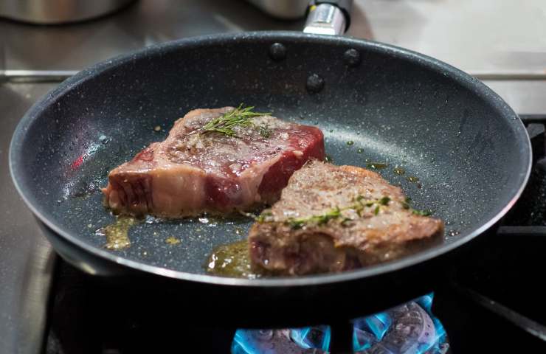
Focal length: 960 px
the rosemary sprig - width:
1.5 cm
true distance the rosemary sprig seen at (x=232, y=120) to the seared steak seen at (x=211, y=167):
4.2 cm
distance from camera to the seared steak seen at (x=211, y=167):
54.1 cm
